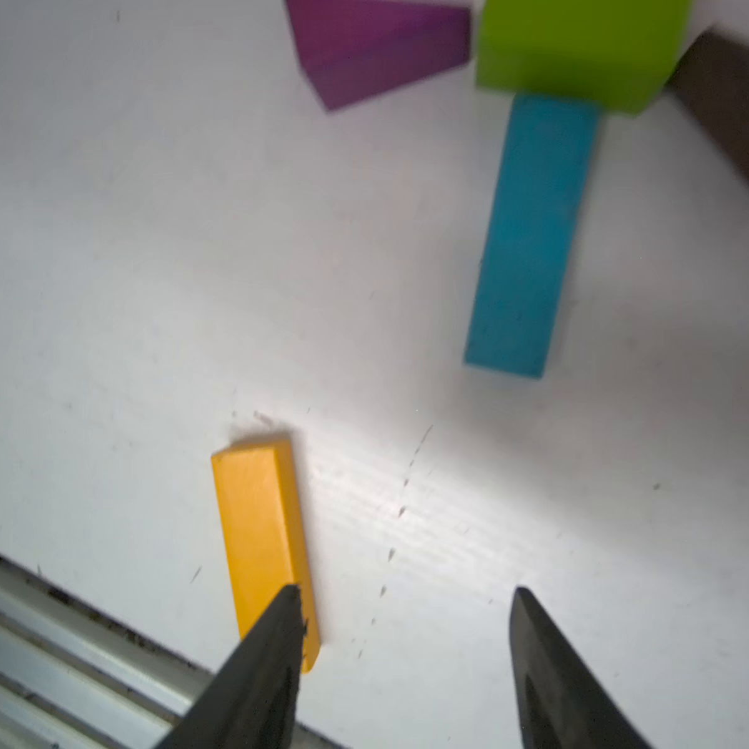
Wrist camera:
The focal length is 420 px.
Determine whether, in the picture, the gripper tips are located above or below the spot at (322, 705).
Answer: above
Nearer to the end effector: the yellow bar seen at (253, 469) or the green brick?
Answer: yellow bar
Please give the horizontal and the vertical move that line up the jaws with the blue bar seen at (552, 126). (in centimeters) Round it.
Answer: right 5, up 9
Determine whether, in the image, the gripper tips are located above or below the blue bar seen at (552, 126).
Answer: below
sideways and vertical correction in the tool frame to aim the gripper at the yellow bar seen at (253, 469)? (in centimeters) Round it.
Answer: left 6, down 2
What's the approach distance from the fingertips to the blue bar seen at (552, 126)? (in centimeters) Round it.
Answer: 11
